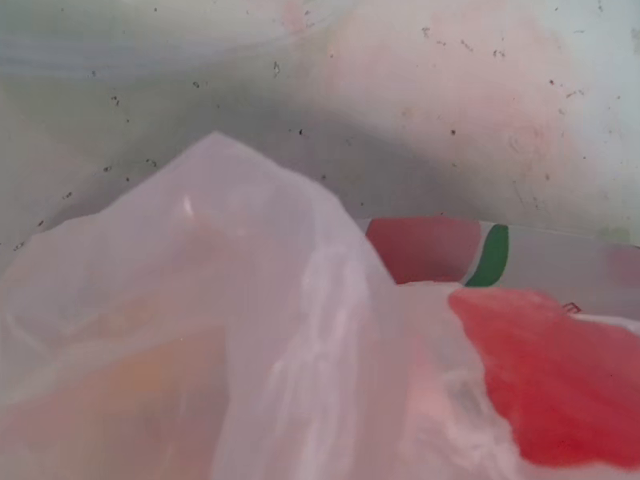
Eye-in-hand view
Give an estimate of the distance between point <560, 166> and point <118, 94>. Give it in metres. Digits only.
0.287

distance from camera to point <433, 62>? Give it in metres. Digits only.
0.354

Say which is more distant from the camera: point <362, 147> or point <118, 94>.
point <362, 147>

Point <300, 145> — depth? Give it in metres. Digits only.
0.306

What's the z-distance of point <239, 28> from the camera? Give it in metres. Digits only.
0.307

How far is point <240, 77> from where the picture was taken? Give it in metres. Digits only.
0.301

Report the depth value at point <560, 166>. Give it in metres. Digits only.
0.378

Length of the straight line joining point <433, 62> and point <300, 145>? Give it in metres. Digits only.
0.111

